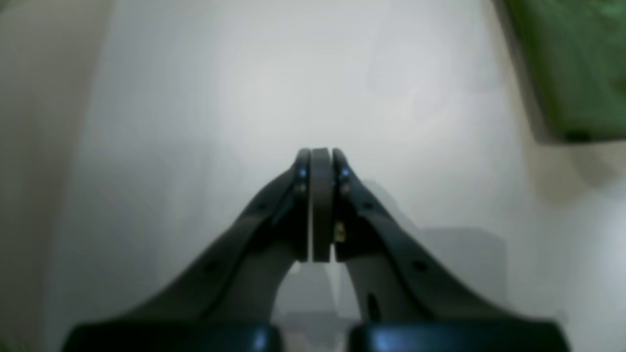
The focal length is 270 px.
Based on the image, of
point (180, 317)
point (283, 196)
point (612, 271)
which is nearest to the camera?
point (180, 317)

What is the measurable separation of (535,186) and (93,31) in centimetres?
30.4

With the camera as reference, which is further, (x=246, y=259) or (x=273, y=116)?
(x=273, y=116)

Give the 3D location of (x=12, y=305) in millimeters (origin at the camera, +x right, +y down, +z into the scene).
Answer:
(-232, 96, 195)

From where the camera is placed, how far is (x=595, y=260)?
147mm

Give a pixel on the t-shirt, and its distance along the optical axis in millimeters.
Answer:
(577,63), 141 millimeters

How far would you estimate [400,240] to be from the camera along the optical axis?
2.80 inches

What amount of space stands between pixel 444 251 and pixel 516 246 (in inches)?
1.57

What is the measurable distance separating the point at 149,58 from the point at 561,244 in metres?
0.281

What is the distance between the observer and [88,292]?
18.6 centimetres

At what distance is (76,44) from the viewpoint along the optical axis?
7.32 inches

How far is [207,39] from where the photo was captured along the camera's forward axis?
17.3 cm

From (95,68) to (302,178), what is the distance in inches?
7.50

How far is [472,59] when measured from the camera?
154mm

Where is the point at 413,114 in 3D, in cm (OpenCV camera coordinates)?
(5.7, -3.9, 15.9)

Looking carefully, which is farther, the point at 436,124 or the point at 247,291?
the point at 436,124

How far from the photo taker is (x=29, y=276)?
0.192 metres

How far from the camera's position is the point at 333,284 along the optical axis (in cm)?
16.8
